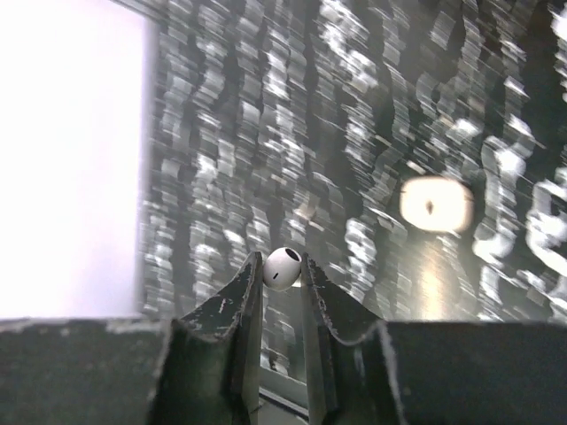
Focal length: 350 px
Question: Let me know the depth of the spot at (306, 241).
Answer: about 42.4 cm

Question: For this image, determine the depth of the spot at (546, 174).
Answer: about 26.7 cm

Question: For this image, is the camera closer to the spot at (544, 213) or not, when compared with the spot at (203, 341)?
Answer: no

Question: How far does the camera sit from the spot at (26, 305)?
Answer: about 63.7 cm

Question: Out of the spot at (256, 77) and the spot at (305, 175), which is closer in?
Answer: the spot at (305, 175)

